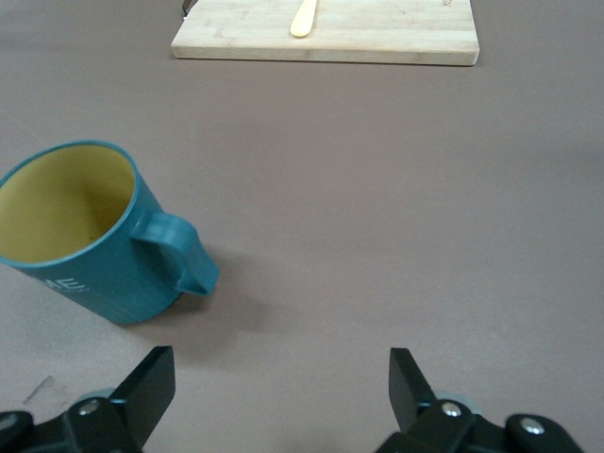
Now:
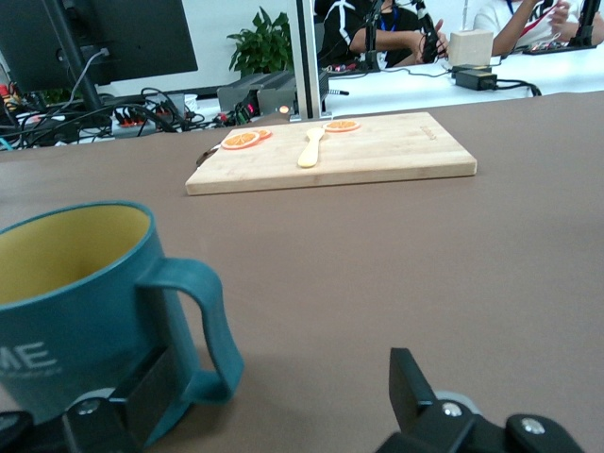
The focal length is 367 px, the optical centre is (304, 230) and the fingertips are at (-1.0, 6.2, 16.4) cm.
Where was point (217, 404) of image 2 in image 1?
[200, 295]
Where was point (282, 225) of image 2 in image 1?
[267, 112]
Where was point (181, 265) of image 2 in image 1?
[164, 222]
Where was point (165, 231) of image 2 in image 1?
[153, 107]
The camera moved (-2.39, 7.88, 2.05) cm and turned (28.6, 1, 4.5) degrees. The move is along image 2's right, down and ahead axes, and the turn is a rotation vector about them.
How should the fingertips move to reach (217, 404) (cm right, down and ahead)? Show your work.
Same point in image 1: (200, 295)
Lens distortion: small
Without the rotation = (200, 295) rotated by (-28.6, -1, -4.5) degrees = (179, 536)
Parallax in y = 536 - 404 = 132 px
Pixels from centre = 536 - 230 = 306 px
Depth = (focal length * move down - pixels from centre * move ahead) / parallax = (367 * 7.88 - 306 * 2.05) / 132 = (2891.96 - 627.3) / 132 = 2264.66 / 132 = 17.2 cm
Right of the camera = (x - centre x) * depth / focal length = (217 - 304) * 17.2 / 367 = -4.1 cm
Down from the camera = (y - centre y) * depth / focal length = (404 - 230) * 17.2 / 367 = 8.2 cm
From the fingertips = (right, down, depth) - fingertips = (-4.1, 8.2, 17.2) - (-1.0, 6.2, 16.4) = (-3.1, 2.0, 0.8) cm
Between the fingers? no
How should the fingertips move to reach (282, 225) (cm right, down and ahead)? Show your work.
Same point in image 1: (267, 112)
Lens distortion: small
Without the rotation = (267, 112) rotated by (-28.6, -1, -4.5) degrees = (260, 303)
Parallax in y = 303 - 225 = 78 px
Pixels from centre = 303 - 230 = 73 px
Depth = (focal length * move down - pixels from centre * move ahead) / parallax = (367 * 7.88 - 73 * 2.05) / 78 = (2891.96 - 149.65) / 78 = 2742.31 / 78 = 35.2 cm
Right of the camera = (x - centre x) * depth / focal length = (282 - 304) * 35.2 / 367 = -2.1 cm
Down from the camera = (y - centre y) * depth / focal length = (225 - 230) * 35.2 / 367 = -0.5 cm
From the fingertips = (right, down, depth) - fingertips = (-2.1, -0.5, 35.2) - (-1.0, 6.2, 16.4) = (-1.1, -6.7, 18.8) cm
Between the fingers? no
